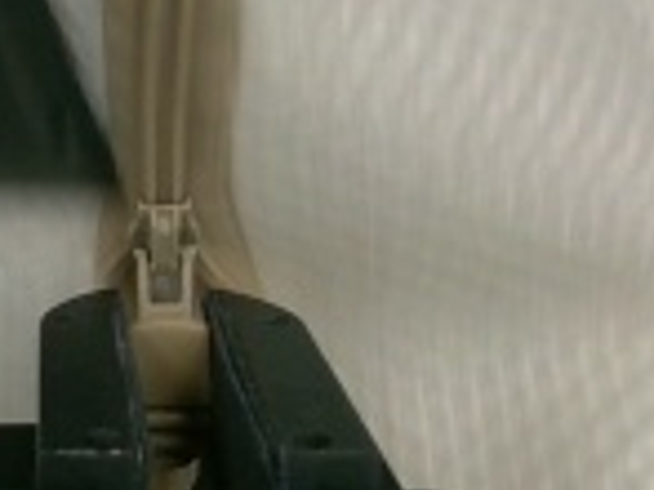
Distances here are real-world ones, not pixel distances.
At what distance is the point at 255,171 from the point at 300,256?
0.011 meters

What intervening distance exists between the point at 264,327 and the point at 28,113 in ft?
0.123

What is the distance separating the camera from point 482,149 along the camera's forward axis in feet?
0.458

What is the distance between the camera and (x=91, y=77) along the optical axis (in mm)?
110

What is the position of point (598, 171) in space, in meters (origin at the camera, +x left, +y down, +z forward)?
(-0.035, -0.010, 0.145)

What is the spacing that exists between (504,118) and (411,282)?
0.030 meters

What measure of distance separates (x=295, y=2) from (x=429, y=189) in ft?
0.094

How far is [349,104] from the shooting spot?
0.119 meters

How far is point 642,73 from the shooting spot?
6.02 inches

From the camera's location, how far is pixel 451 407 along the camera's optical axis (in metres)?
0.129

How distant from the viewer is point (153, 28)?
4.37 inches

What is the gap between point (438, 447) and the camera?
12.5 cm

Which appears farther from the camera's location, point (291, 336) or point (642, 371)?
point (642, 371)

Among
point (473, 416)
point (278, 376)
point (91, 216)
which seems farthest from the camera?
point (473, 416)

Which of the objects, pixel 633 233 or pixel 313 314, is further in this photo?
pixel 633 233

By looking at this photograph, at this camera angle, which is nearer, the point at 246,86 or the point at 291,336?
the point at 291,336

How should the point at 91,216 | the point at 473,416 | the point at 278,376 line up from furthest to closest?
the point at 473,416 > the point at 91,216 > the point at 278,376

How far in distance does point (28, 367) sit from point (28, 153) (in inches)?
0.96

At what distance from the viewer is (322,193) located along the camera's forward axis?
118 mm

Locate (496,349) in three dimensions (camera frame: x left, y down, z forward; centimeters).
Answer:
(-2.2, 1.4, 13.9)

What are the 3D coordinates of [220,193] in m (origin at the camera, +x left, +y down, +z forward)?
(0.013, -0.006, 0.116)

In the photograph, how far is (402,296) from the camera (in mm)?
122

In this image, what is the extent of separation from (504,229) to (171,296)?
0.056 meters
